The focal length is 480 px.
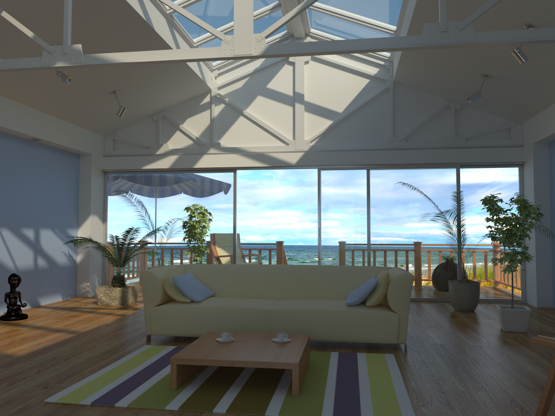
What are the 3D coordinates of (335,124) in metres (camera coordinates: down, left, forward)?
(-1.27, -0.89, 7.32)

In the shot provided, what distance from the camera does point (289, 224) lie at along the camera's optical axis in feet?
45.6

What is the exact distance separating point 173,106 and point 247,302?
440cm

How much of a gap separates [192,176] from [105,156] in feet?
4.91

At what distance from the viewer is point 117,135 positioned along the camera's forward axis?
308 inches

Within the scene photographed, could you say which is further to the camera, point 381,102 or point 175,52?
point 381,102

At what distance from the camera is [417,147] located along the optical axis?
278 inches

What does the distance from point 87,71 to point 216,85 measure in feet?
7.53

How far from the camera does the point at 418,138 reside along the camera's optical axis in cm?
712

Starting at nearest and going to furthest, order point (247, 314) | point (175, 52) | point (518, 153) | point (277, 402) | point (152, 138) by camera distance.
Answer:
point (277, 402) → point (175, 52) → point (247, 314) → point (518, 153) → point (152, 138)

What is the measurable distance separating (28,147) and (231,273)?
342 cm

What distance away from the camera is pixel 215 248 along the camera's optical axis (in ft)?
24.7

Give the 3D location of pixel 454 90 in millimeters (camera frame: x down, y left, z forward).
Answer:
(-1618, -2429, 6598)

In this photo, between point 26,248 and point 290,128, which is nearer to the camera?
point 26,248

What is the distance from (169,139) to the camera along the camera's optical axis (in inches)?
303

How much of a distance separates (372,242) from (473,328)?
7.70 ft

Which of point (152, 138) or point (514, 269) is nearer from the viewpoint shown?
point (514, 269)

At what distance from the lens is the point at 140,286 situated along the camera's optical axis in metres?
7.67

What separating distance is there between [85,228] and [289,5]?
444 centimetres

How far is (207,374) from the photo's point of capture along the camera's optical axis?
130 inches

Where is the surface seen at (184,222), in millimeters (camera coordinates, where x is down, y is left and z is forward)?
(220, 1369, 7080)

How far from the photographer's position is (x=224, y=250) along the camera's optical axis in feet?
24.6

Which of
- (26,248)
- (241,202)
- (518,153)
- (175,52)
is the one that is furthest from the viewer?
(241,202)
